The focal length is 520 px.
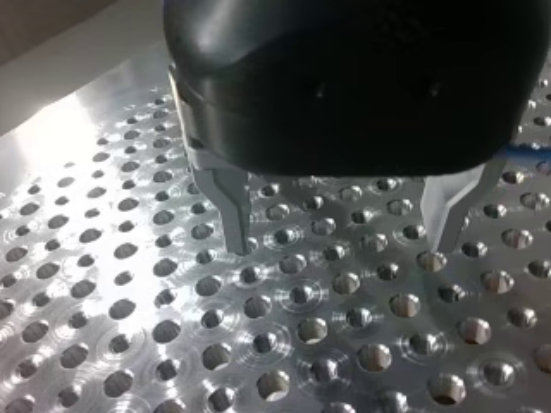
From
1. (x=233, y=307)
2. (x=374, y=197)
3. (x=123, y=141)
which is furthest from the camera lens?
(x=123, y=141)

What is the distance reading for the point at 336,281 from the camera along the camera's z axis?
0.165m

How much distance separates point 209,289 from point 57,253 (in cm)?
6.6

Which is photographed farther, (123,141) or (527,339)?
(123,141)

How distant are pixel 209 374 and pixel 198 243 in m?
0.056

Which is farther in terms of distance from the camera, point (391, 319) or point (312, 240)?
point (312, 240)

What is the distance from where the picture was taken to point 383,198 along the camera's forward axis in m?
0.190

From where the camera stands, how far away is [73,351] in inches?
6.42

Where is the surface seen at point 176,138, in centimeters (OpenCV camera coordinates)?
(-4.6, -3.2, 25.0)

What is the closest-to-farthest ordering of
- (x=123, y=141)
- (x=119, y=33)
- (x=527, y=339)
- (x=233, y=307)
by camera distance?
(x=527, y=339), (x=233, y=307), (x=123, y=141), (x=119, y=33)

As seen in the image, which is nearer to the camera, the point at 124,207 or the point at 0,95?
the point at 124,207

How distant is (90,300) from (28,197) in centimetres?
8.0

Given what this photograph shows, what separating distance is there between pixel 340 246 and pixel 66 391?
0.308 ft

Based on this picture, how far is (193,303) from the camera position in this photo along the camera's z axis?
169 millimetres

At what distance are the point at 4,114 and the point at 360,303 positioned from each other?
2.076 m

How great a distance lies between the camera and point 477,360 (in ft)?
0.440

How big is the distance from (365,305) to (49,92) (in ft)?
6.931

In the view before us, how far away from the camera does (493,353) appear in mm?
135

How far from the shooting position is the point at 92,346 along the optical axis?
16.3cm

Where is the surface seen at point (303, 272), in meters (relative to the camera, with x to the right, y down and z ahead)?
(0.009, 0.022, 0.170)

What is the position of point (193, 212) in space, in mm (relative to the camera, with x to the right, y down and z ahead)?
(-32, 2, 206)

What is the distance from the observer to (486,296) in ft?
0.489

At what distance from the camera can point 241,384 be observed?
0.143 m
